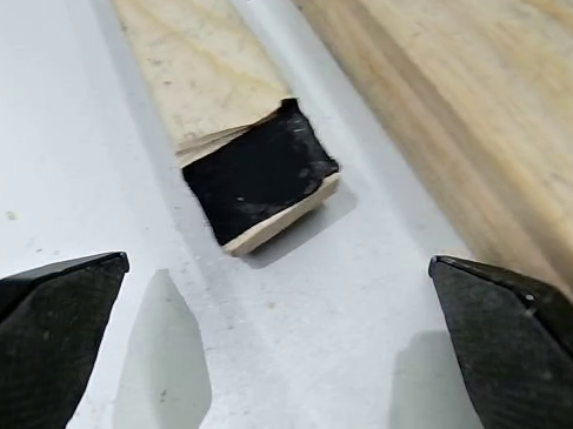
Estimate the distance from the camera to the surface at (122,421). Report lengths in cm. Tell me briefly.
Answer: Maybe 9.3 centimetres.
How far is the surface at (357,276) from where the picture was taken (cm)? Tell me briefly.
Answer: Approximately 10.5 centimetres.
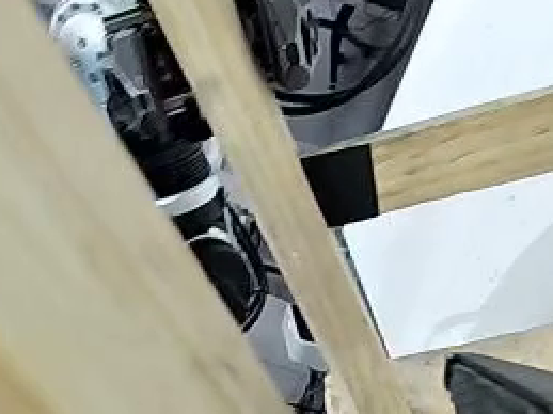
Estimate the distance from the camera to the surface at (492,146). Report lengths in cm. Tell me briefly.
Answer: Maybe 20.3 centimetres.
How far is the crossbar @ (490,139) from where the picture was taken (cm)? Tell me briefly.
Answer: Approximately 20.3 centimetres.
